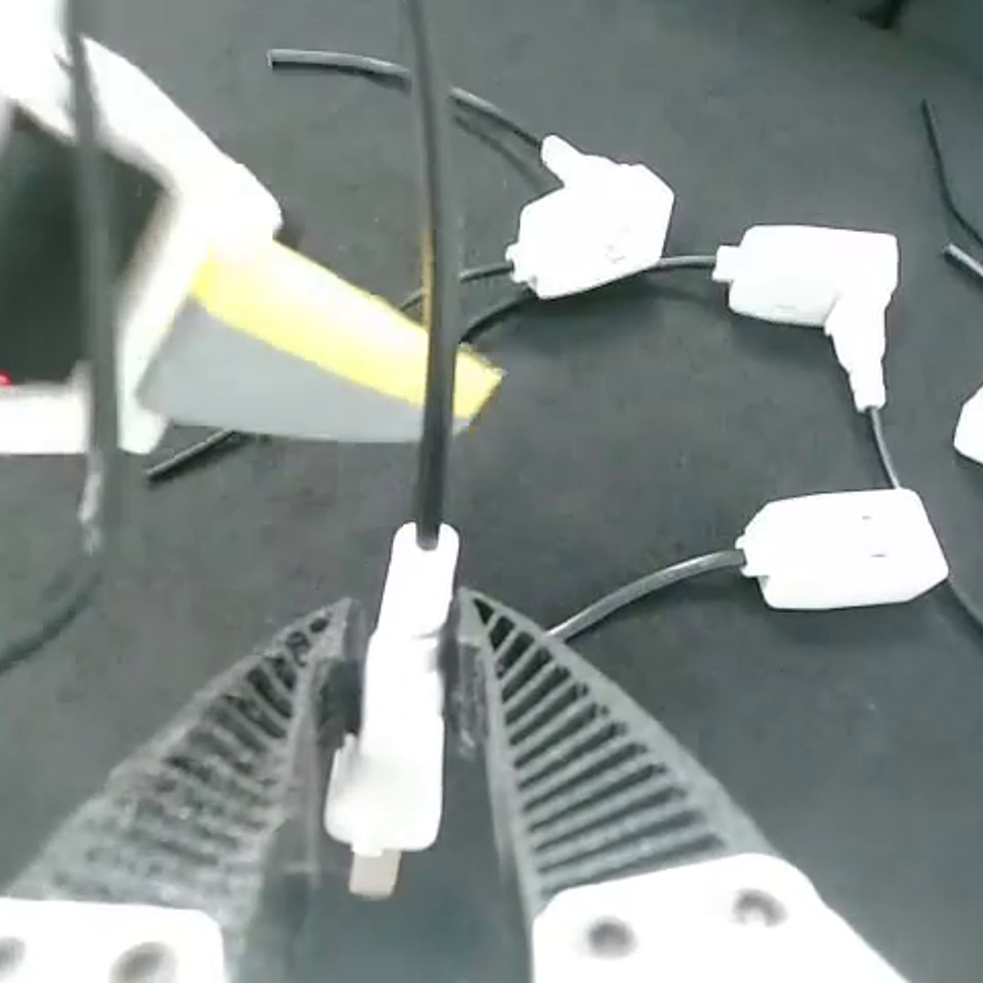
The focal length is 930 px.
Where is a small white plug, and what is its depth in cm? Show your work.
Location: (848, 547)
Edges: (747, 557), (939, 542)
Size in the image = sqrt((939 - 747)**2 + (557 - 542)**2) = 193 px
Physical size ~ 5.5 cm
Depth = focal length * physical size / size in the image = 930 * 5.5 / 193 = 26.5 cm
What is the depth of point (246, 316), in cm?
13.9
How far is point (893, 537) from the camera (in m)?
0.264
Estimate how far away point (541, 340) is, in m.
0.309
